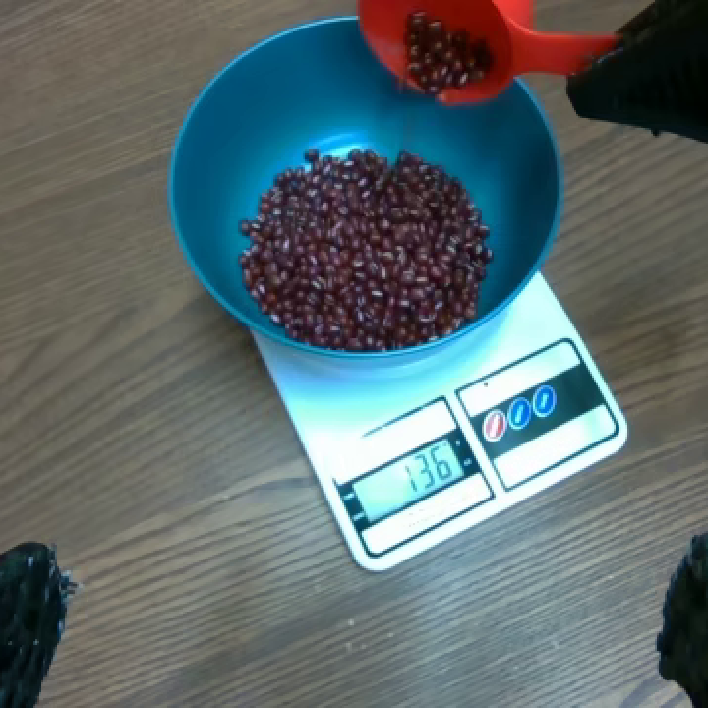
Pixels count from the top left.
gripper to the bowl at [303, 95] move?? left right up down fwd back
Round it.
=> Approximately 4 centimetres left, 5 centimetres up and 28 centimetres forward.
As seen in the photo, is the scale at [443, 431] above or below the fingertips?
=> The scale at [443, 431] appears above the fingertips in the photo.
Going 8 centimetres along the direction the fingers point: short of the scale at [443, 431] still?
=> Yes
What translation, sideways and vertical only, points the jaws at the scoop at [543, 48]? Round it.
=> Correction is 6 centimetres right and 7 centimetres up.
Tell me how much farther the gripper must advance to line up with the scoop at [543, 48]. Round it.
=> Approx. 17 centimetres.
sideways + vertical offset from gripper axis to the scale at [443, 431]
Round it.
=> The in-plane displacement from the gripper axis to the scale at [443, 431] amounts to 3 centimetres right and 10 centimetres down.
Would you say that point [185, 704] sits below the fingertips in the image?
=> Yes.
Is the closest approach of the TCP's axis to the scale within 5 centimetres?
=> No
